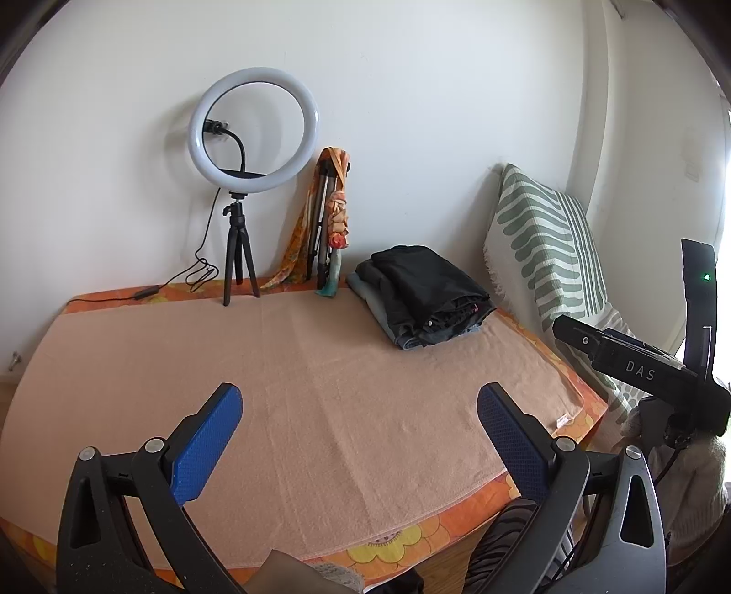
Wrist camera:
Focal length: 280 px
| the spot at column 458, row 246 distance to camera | 873 mm |
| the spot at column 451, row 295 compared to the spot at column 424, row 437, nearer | the spot at column 424, row 437 |
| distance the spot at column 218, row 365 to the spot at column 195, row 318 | 147 mm |
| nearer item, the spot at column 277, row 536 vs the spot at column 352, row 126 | the spot at column 277, row 536 |
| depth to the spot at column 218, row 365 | 408 mm |
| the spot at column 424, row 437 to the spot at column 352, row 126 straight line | 636 mm |
